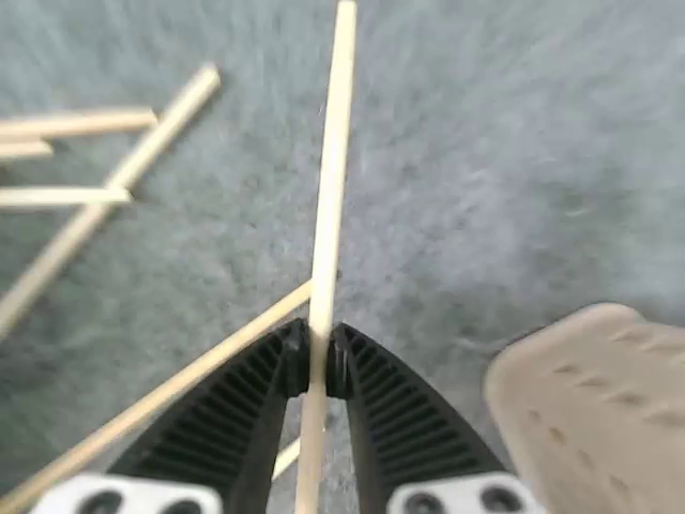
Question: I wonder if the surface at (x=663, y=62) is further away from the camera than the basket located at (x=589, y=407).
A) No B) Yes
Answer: B)

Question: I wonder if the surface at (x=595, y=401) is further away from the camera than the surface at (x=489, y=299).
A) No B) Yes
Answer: A)

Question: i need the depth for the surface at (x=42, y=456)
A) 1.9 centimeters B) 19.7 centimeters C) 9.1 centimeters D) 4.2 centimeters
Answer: B)

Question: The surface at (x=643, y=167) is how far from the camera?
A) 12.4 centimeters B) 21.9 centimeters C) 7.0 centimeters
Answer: B)

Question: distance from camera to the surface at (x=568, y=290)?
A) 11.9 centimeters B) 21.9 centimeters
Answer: B)

